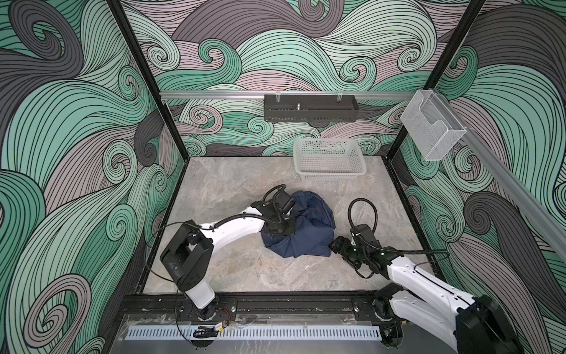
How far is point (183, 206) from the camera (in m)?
1.035
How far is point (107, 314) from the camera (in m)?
0.701
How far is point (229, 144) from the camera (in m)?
1.234
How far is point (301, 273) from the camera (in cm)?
83.6
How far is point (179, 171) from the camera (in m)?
1.219
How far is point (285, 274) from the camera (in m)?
0.830
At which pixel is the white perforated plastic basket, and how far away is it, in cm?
(315, 159), 123.9 cm
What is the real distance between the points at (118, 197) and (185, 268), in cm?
50.9
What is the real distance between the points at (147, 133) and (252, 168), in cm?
52.6
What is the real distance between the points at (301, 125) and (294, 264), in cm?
68.8
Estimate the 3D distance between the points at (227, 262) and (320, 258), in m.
0.379
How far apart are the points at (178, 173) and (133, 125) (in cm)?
41.1
